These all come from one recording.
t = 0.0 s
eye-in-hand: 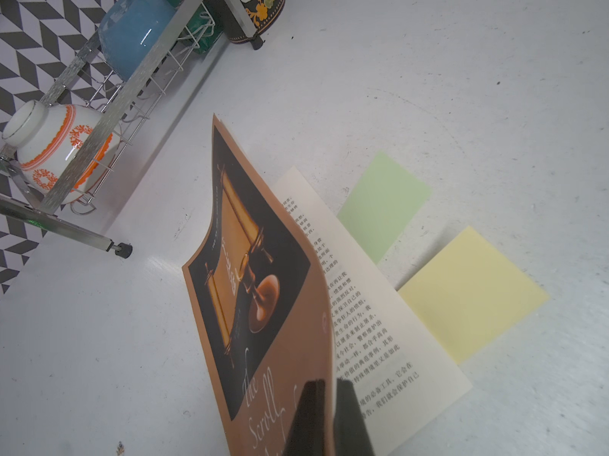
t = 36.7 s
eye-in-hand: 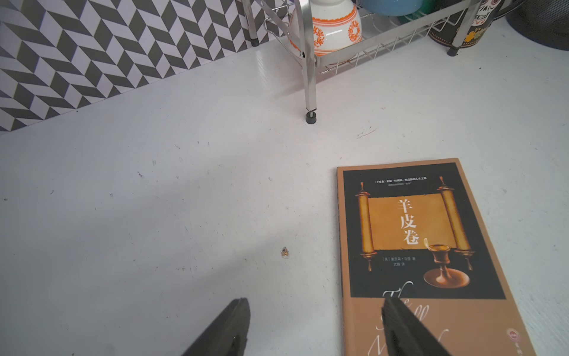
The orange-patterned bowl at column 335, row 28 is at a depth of 27 centimetres.
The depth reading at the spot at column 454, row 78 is 34 centimetres.
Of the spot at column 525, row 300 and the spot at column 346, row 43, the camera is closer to the spot at column 525, row 300.
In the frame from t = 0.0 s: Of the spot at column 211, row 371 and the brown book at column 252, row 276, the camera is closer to the brown book at column 252, row 276.
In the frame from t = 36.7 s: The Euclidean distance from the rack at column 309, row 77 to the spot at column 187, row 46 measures 29 centimetres.
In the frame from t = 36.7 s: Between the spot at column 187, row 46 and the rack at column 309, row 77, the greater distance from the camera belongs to the spot at column 187, row 46.
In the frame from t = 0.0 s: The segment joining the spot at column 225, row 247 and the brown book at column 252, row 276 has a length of 6 centimetres.
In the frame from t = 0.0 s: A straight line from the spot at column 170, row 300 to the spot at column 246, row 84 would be 26 centimetres long.
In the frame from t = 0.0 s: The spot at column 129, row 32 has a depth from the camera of 31 centimetres.
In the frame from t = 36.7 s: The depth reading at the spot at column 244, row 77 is 39 centimetres.
